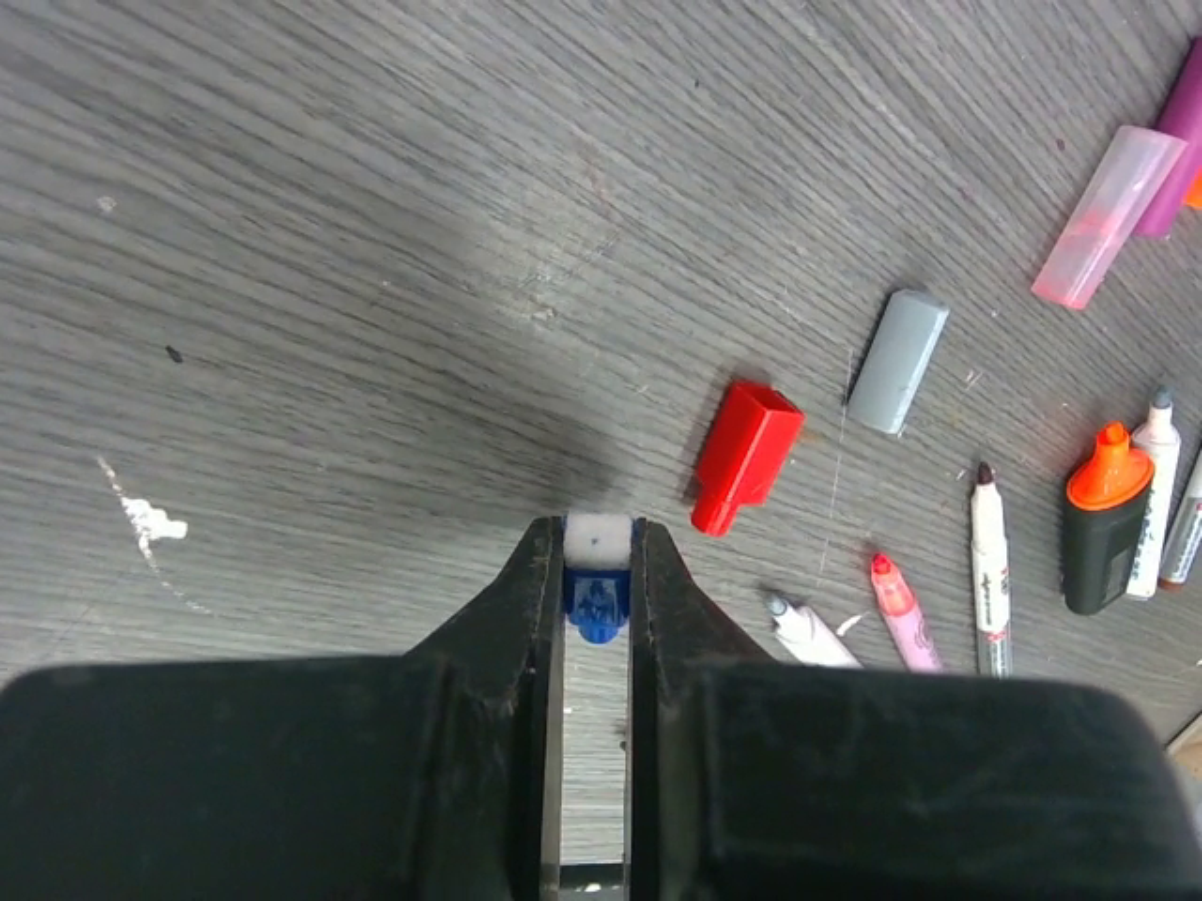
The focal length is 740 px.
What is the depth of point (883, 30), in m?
0.127
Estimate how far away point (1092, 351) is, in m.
0.201
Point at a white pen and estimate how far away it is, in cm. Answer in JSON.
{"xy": [990, 567], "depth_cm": 22.7}
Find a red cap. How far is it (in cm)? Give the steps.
Position in the image: (757, 427)
Edges: (703, 532), (774, 391)
Size in the image = √((774 - 703)² + (532 - 391)²) = 158 px
Real size ≈ 3.4 cm
Depth = focal length × real size / size in the image = 740 × 3.4 / 158 = 15.9 cm
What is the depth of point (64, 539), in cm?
11.9
